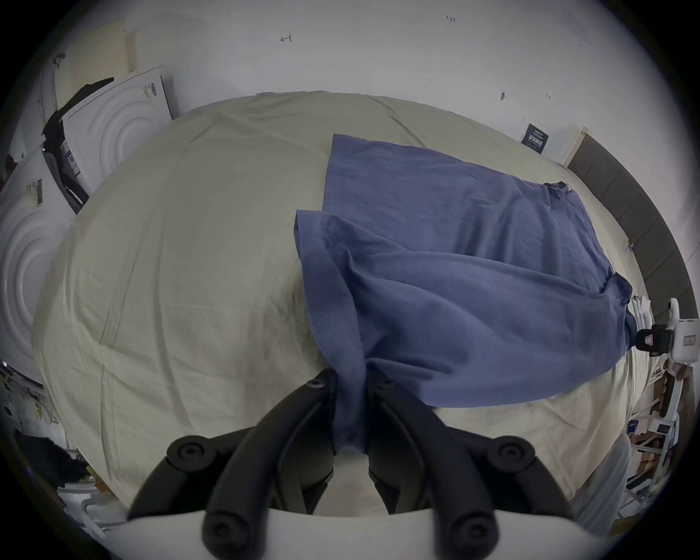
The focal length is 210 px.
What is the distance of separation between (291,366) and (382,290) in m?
0.075

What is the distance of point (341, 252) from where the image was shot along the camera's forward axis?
0.486 ft

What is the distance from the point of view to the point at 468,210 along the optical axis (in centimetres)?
20.4

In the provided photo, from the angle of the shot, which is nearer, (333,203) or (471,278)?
(471,278)

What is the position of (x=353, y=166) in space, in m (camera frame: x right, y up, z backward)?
(0.003, 0.138, -0.226)

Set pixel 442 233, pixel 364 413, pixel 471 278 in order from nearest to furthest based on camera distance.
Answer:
pixel 364 413, pixel 471 278, pixel 442 233

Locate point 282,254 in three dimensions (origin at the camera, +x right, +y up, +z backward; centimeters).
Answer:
(-5.4, 2.1, -15.9)

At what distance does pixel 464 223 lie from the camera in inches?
7.62

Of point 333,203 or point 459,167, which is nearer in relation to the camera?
point 333,203

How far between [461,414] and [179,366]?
0.653 ft

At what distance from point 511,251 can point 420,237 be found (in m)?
0.110

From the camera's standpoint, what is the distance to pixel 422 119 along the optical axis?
40.9 centimetres

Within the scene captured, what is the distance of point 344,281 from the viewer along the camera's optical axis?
0.129m

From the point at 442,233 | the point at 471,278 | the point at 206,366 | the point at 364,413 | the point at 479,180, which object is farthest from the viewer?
the point at 479,180

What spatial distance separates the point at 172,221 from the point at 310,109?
0.406 metres

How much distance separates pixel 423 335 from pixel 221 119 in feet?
2.038

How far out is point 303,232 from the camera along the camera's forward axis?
0.144 meters

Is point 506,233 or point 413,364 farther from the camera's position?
point 506,233

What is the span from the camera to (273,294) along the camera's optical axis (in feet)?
0.465

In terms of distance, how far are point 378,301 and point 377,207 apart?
105 mm

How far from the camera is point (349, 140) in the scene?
0.845 ft

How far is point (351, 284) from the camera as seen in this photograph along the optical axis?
13.6 centimetres

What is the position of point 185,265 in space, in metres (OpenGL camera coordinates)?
(-0.146, 0.013, -0.146)
